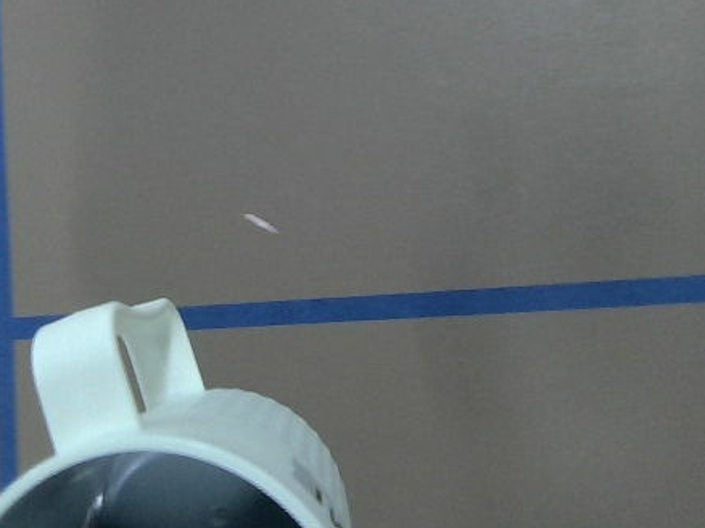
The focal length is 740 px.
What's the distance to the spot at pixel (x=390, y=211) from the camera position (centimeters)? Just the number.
30.1
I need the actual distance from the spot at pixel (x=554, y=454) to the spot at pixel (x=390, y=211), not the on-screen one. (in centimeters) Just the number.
11.0
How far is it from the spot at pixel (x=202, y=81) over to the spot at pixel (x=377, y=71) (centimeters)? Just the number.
7.6
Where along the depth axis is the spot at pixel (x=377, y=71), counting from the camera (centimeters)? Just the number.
30.4
